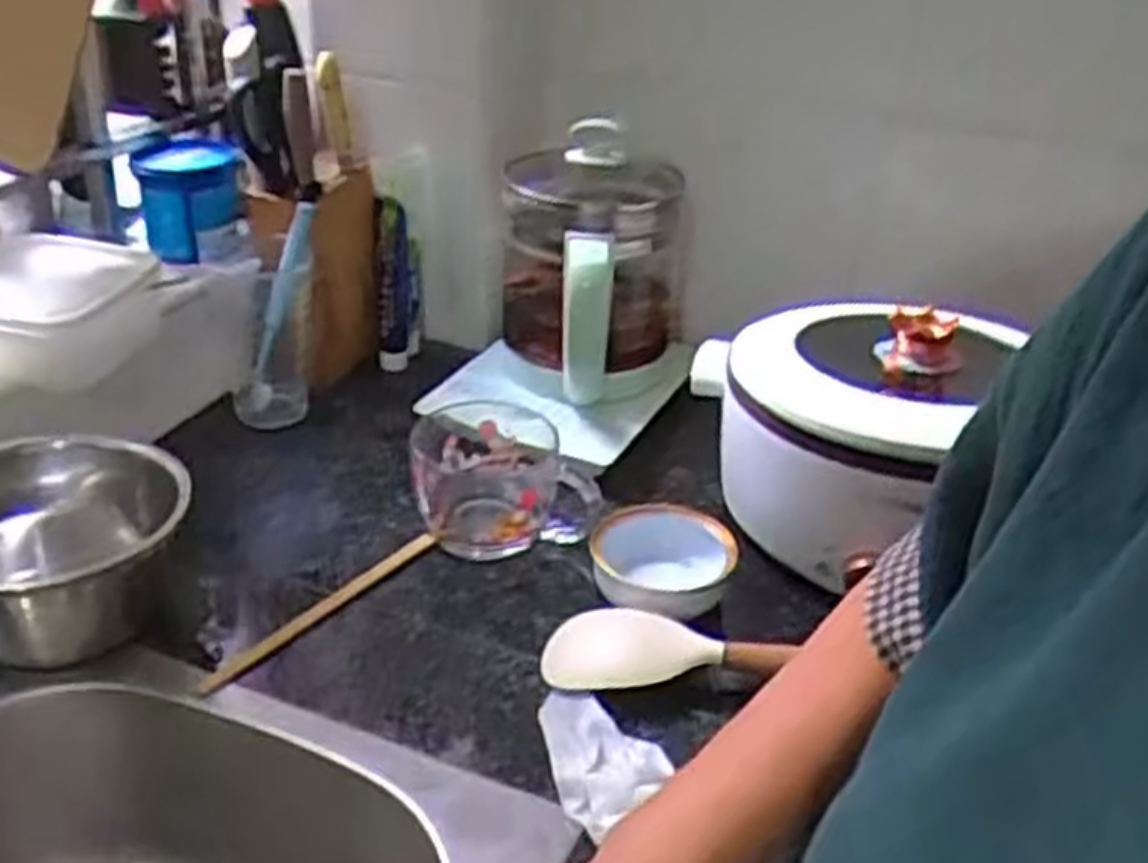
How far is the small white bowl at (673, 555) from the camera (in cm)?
80.8
